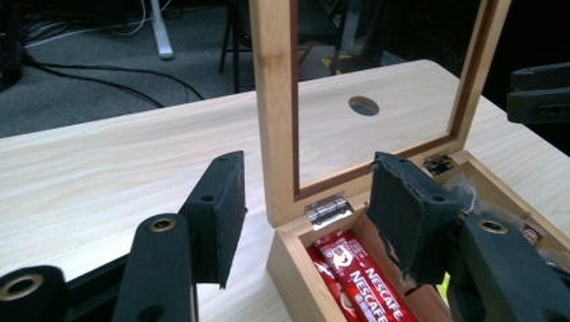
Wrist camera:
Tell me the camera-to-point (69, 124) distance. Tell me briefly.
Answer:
Approximately 115.2 centimeters.
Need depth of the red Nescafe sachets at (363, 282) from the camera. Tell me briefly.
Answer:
Maybe 21.5 centimeters.
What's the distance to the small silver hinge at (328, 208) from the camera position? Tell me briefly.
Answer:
The camera is 23.2 centimeters from the small silver hinge at (328, 208).
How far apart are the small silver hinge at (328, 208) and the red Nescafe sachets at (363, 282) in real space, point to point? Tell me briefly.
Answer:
Roughly 6.0 centimeters.
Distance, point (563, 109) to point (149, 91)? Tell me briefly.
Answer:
They're about 144.2 centimeters apart.
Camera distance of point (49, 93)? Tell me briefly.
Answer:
It's 124.5 centimeters away.
